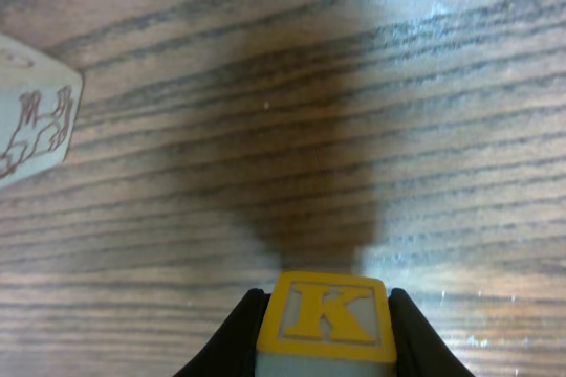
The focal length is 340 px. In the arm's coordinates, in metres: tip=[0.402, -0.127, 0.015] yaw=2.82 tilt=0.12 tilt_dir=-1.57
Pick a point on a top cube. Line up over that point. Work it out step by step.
Top cube: pixel (29, 85)
Going straight down, the gripper lands at: (316, 268)
Offset right in the picture ≈ -0.066 m
Offset up in the picture ≈ 0.059 m
Picture right, in the arm's axes = (cos(yaw), sin(yaw)) = (cos(2.82), sin(2.82)) = (-0.949, 0.316)
Picture up, in the arm's axes = (-sin(yaw), cos(yaw)) = (-0.316, -0.949)
Move = offset right × picture right + offset up × picture up = -0.066 × (-0.949, 0.316) + 0.059 × (-0.316, -0.949) = (0.044, -0.077) m
Target = tip + move = (0.402, -0.127) + (0.044, -0.077) = (0.446, -0.204) m
Distance to move = √(0.044² + (-0.077)²) = 0.089 m
Lined up before moving (within 0.02 m)? 0.089 ≥ 0.02, so no
